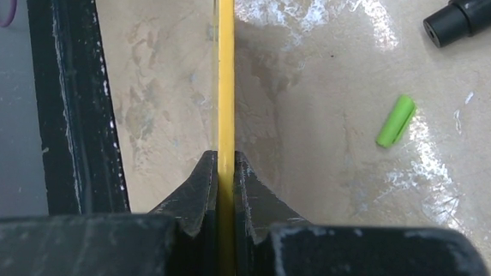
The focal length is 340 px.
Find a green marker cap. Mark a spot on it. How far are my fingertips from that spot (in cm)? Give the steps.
Where the fingertips would meet: at (226, 159), depth ≈ 14.9 cm
Green marker cap: at (398, 119), depth ≈ 25.4 cm
Ahead = object depth − fingertip depth = 25.4 − 14.9 = 10.5 cm
Right of the fingertips ≈ 13.0 cm
Down from the fingertips ≈ -1.7 cm
Total distance = √(ahead² + right² + down²) = √(10.5² + 13.0² + (-1.7)²) = 16.8 cm
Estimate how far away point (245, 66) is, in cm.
32.1
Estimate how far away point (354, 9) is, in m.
0.285
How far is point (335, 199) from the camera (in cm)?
27.4
